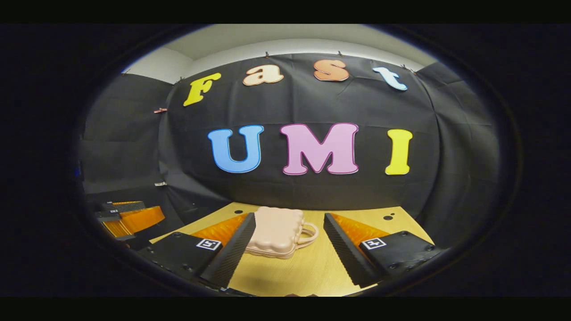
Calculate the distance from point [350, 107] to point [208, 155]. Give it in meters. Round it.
0.73 meters
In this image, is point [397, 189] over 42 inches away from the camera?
no
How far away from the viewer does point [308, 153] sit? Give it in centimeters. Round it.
55 centimeters
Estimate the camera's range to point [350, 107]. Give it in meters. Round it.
0.45 meters
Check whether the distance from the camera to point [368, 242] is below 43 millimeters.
no
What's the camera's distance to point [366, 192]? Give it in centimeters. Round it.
58 centimeters
